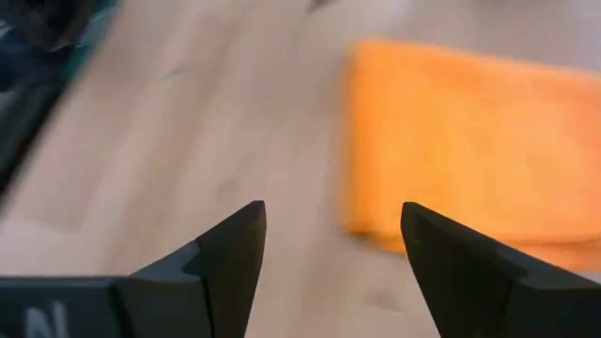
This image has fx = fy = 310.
(1) To grab the orange towel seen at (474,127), do I steer left or right?
Solution: Easy: right.
(2) What is the depth gap between the gripper fingertips and the orange towel, along the approach direction only? Report lengths in millimeters.
Solution: 126 millimetres ahead.
